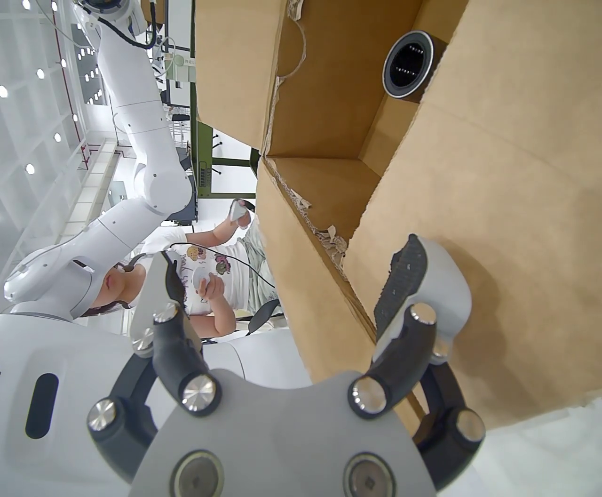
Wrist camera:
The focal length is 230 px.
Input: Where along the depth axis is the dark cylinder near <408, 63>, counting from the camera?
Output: 19 centimeters
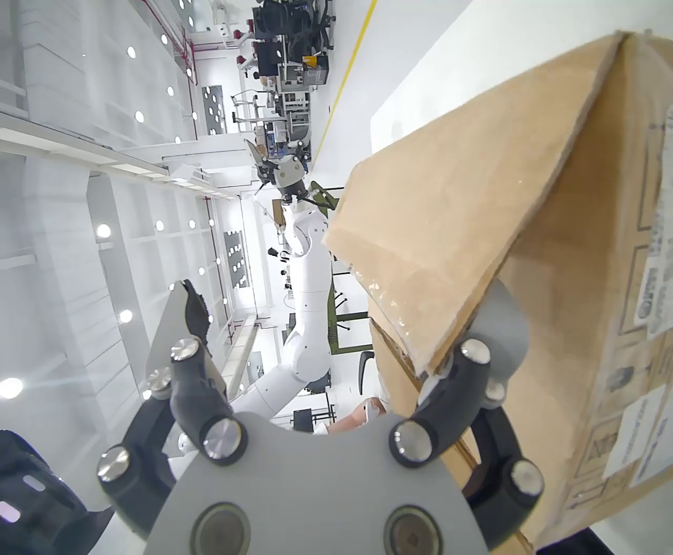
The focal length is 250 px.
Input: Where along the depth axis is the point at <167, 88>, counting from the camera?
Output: 561 centimeters
